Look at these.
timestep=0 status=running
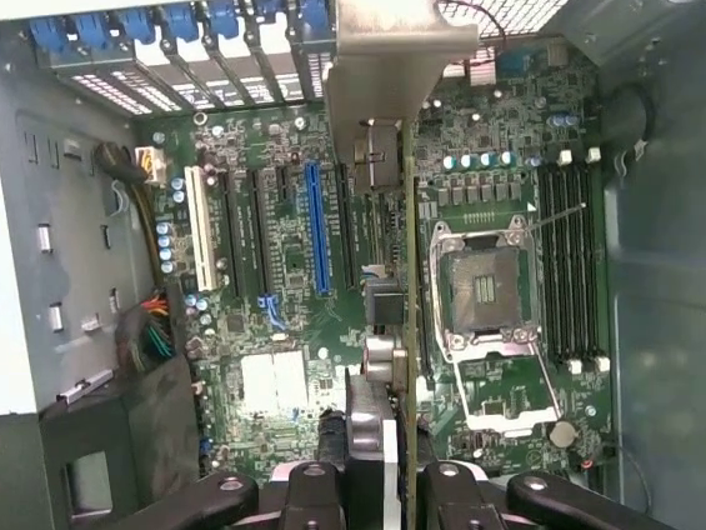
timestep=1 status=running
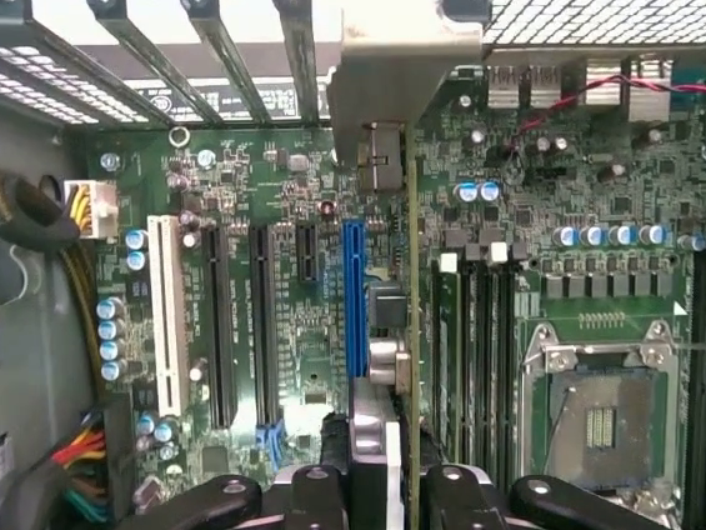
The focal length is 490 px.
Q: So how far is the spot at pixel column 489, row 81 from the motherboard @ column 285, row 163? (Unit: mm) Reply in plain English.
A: The distance from the spot at pixel column 489, row 81 to the motherboard @ column 285, row 163 is 92 millimeters.
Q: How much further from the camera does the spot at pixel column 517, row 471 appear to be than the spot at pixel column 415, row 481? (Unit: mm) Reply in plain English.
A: From the camera, the spot at pixel column 517, row 471 is more distant than the spot at pixel column 415, row 481 by 123 millimeters.
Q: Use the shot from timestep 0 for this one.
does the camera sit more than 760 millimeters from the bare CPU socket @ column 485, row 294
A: No
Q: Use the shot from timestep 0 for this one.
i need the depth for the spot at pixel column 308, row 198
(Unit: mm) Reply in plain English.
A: Seen from the camera, the spot at pixel column 308, row 198 lies at a depth of 348 millimeters.
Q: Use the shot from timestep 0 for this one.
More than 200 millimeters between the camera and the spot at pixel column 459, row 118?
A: Yes
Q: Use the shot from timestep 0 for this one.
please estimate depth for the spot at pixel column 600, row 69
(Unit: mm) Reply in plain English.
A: The camera sees the spot at pixel column 600, row 69 at a depth of 341 millimeters.
